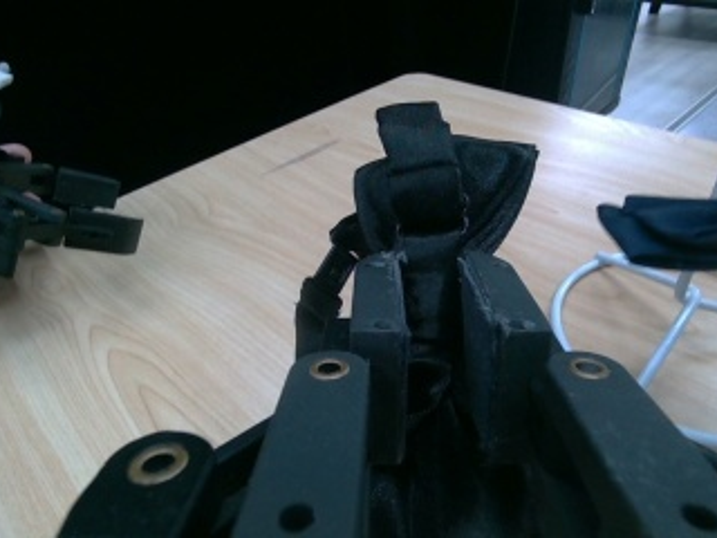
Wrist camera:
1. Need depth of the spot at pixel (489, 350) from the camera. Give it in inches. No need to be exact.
3 inches.
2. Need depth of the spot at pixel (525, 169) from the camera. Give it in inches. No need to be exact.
4 inches.
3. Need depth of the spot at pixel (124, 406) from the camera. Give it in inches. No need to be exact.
10 inches.
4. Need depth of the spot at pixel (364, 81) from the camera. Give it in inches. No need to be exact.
58 inches.
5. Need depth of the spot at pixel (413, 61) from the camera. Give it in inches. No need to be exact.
57 inches.
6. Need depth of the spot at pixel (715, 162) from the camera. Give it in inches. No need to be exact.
15 inches.
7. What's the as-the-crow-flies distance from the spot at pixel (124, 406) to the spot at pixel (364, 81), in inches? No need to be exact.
54 inches.
